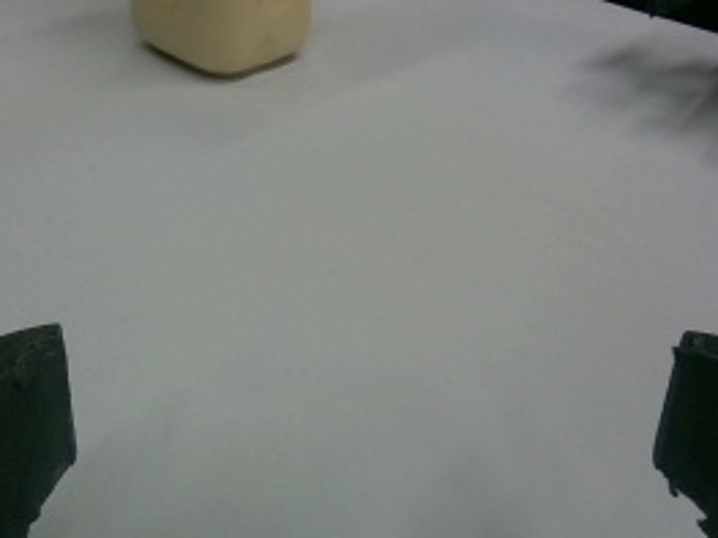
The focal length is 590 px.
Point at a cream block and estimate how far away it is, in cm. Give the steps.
Position in the image: (225, 34)
Opposite edges: (146, 38), (304, 38)
Span in the image = 304 - 146 = 158 px
Physical span ≈ 8.9 cm
Distance = focal length * physical span / span in the image = 590 * 8.9 / 158 = 33.2 cm
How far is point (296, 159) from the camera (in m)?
0.28
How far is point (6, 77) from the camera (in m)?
0.30
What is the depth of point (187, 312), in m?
0.20
